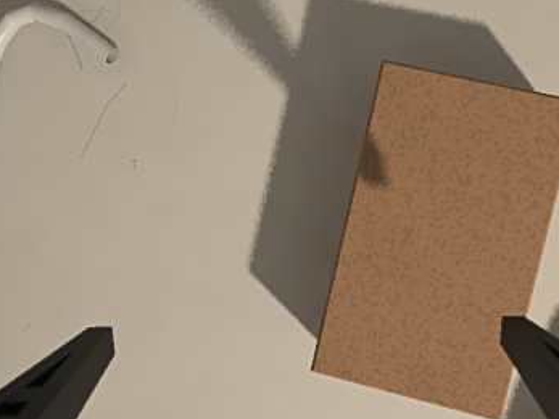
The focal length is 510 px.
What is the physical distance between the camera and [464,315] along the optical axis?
123 millimetres

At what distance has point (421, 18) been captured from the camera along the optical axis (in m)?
0.140

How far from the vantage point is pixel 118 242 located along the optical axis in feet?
0.534

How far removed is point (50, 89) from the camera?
16.3cm

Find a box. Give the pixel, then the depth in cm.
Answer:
(443,236), 12.2 cm

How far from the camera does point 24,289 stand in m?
0.170

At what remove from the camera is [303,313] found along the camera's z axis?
0.503 feet

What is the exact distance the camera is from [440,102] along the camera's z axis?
12.0 cm
